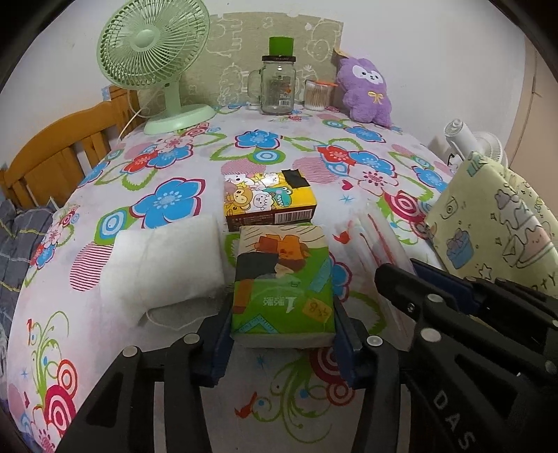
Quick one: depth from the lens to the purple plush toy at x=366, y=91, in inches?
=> I'd estimate 15.1 inches.
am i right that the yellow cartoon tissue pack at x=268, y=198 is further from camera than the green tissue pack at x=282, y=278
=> yes
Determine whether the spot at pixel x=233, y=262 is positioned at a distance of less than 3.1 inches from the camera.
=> no
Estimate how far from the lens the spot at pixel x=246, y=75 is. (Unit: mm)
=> It's about 427 millimeters away.
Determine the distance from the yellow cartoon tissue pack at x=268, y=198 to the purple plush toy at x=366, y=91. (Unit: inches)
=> Around 17.6 inches.
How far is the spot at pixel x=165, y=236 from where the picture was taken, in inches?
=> The depth is 5.4 inches.
